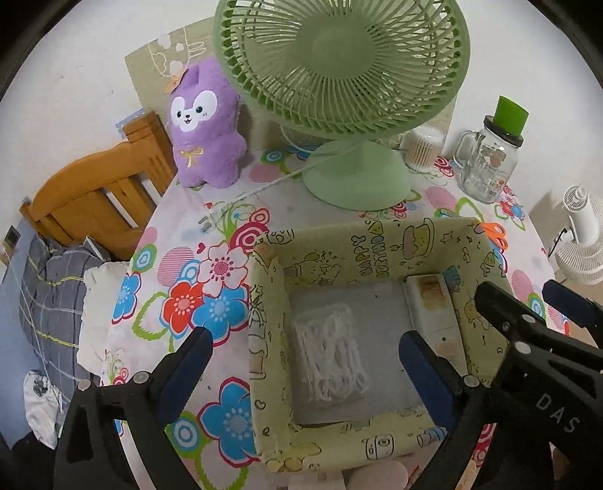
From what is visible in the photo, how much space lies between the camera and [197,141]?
284 mm

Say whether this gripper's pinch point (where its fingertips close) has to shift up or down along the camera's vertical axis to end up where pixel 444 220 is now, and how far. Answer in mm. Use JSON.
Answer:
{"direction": "up", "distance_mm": 71}

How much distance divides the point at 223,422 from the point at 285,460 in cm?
12.6

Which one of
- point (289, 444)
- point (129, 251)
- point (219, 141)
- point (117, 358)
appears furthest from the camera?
point (129, 251)

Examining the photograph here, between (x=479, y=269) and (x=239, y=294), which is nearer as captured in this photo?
(x=479, y=269)

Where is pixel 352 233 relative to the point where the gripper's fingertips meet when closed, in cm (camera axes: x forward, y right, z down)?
(3.7, 3.5, -5.7)

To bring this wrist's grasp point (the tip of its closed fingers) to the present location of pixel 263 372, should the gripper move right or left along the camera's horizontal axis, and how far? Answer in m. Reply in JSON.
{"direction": "left", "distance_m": 0.023}

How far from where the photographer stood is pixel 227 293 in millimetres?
253

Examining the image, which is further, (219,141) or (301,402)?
(219,141)

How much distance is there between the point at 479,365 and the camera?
0.152m

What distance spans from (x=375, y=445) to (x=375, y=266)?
148 mm

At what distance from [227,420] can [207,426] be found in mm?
26

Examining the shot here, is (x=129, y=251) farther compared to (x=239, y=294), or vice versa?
(x=129, y=251)

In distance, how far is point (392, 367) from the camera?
0.624 ft

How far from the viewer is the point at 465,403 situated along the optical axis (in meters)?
0.053

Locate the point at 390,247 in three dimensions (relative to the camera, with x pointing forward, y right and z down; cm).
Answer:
(18.3, 7.2, -1.4)

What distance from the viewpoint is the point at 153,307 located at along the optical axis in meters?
0.248

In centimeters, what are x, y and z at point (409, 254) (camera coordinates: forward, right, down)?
(19.1, 9.3, -0.8)

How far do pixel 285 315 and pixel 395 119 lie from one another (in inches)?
8.19

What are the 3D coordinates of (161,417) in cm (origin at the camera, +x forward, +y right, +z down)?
(5.4, -4.8, 5.2)

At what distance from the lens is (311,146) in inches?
14.96

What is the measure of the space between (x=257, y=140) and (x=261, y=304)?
14.42 inches

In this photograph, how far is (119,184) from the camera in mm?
415

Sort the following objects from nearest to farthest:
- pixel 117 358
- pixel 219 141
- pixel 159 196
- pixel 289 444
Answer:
pixel 289 444
pixel 117 358
pixel 219 141
pixel 159 196

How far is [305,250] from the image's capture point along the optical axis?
0.177 m

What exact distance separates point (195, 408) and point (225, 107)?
0.384 m

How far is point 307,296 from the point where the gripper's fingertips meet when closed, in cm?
9.7
